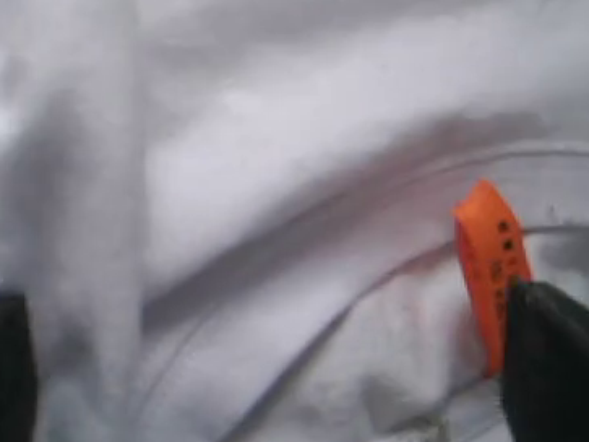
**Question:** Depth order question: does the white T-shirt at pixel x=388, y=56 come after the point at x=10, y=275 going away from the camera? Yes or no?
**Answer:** yes

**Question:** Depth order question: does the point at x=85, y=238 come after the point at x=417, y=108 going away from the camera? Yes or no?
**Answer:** no

